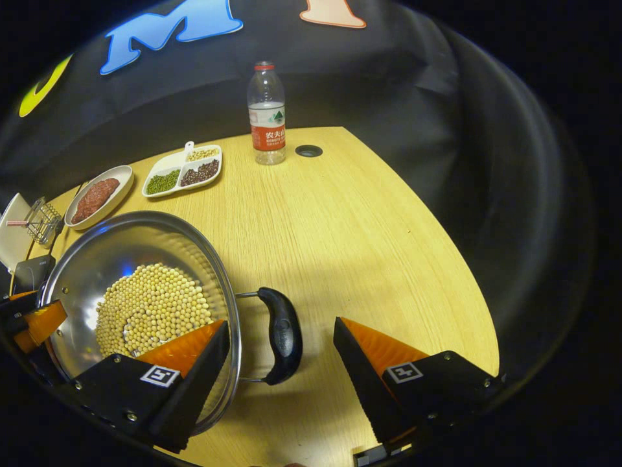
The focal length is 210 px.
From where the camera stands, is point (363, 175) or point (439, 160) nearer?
point (363, 175)

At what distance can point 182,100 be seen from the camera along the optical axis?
0.943ft

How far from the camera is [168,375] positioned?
51 millimetres

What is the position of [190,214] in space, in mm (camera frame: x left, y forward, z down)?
(164, 249, -31)

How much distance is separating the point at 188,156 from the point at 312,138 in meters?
0.264

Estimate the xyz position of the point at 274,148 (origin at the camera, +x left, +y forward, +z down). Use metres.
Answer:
(0.055, 0.311, -0.157)

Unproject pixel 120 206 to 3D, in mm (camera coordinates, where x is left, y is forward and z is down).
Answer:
(338, 254, -60)

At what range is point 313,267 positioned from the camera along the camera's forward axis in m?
0.209

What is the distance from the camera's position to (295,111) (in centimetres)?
40.9

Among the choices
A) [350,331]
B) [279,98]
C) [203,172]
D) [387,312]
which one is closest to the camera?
[350,331]

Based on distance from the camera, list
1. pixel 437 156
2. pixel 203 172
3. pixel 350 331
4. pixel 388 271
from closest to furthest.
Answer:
pixel 350 331, pixel 388 271, pixel 203 172, pixel 437 156

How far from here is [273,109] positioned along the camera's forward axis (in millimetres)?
256

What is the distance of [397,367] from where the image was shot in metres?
0.070

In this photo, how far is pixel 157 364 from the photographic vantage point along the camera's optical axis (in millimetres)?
61

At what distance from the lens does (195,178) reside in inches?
11.09

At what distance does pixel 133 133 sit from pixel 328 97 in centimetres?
46.7

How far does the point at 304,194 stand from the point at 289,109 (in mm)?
287

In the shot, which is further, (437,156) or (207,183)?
(437,156)

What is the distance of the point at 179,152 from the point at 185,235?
36.2cm

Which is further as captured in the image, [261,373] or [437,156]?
[437,156]

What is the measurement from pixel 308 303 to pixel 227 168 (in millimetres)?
285

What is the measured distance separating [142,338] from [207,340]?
0.112m

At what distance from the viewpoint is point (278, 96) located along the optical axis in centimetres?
24.4
